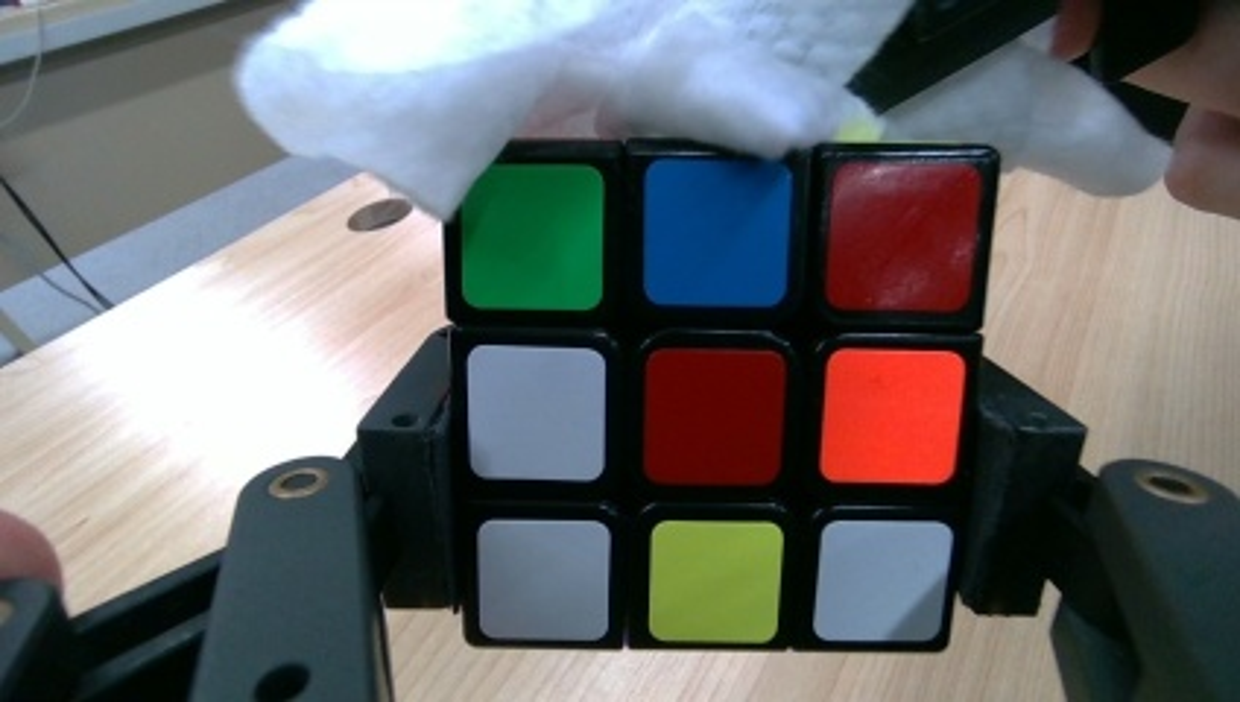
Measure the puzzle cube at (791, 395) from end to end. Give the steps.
Real span ~ 6.3 cm
Endpoints: (455, 391), (976, 398)
Span in the image = sqrt((976 - 455)**2 + (398 - 391)**2) = 521 px
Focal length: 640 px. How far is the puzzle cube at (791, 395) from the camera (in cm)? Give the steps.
Distance = focal length * real span / span in the image = 640 * 6.3 / 521 = 7.7 cm
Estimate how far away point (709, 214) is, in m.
0.07
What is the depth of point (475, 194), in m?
0.07
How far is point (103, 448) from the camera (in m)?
0.31
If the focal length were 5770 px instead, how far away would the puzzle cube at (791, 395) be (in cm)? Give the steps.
Distance = focal length * real span / span in the image = 5770 * 6.3 / 521 = 69.8 cm
